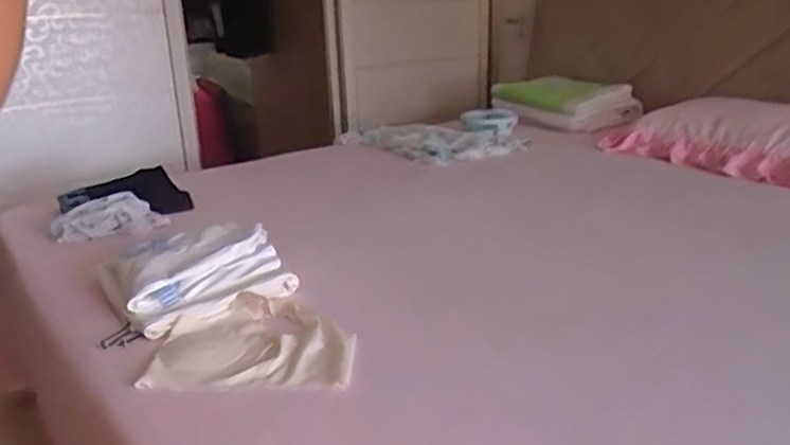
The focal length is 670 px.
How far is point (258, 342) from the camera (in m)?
0.901
